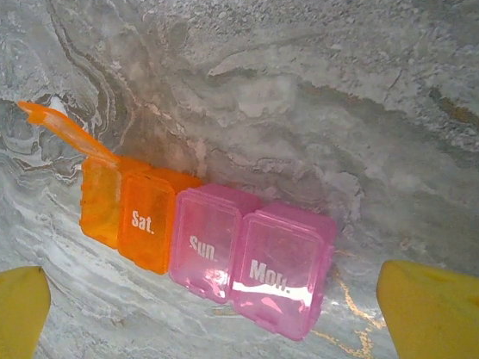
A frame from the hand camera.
- forward distance from the jaw tips along the approach axis to the containers at [207, 243]: 3 cm
